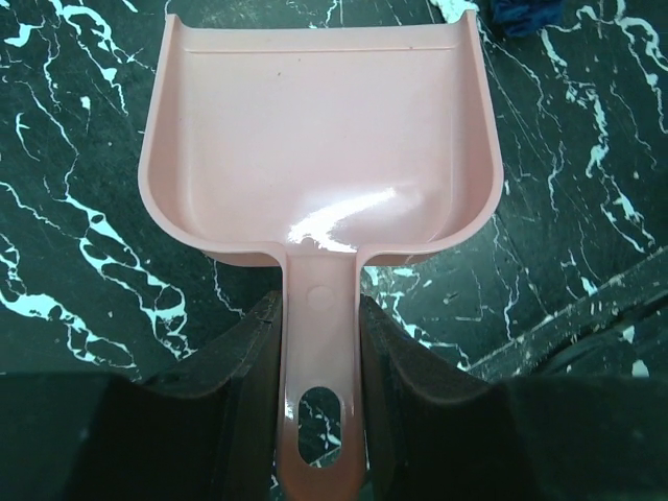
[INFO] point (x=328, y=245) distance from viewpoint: 171 millimetres
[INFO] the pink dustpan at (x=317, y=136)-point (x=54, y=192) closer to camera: the pink dustpan at (x=317, y=136)
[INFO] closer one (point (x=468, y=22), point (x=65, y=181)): point (x=468, y=22)
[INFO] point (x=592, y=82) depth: 251 millimetres
